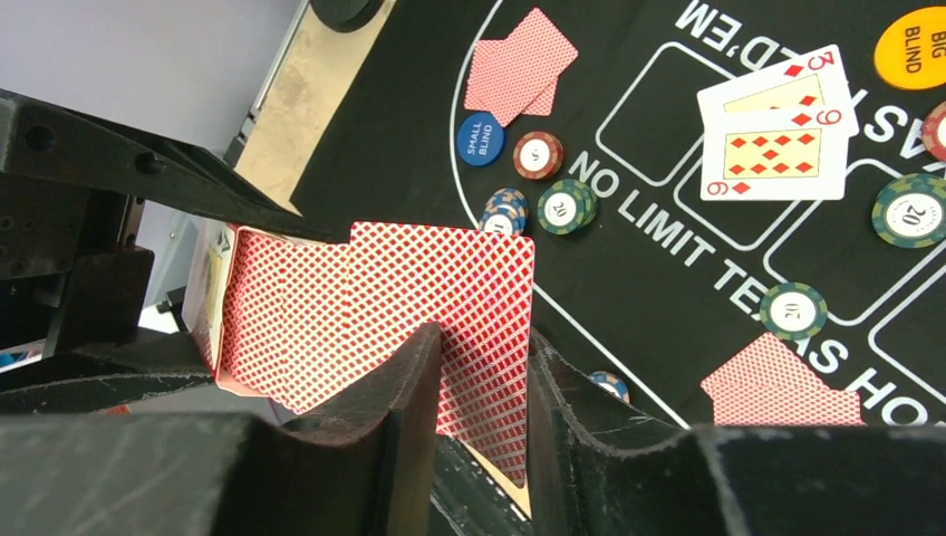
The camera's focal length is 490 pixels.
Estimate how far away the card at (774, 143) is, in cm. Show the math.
Physical size ≈ 6.2 cm
Opposite edges: (774, 110), (775, 199)
Size in the image = sqrt((775 - 774)^2 + (199 - 110)^2) = 89 px
Distance from the camera = focal length * physical size / size in the image = 490 * 6.2 / 89 = 34.1 cm
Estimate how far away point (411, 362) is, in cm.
10.7
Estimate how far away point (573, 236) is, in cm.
40.8
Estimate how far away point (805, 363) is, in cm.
33.0
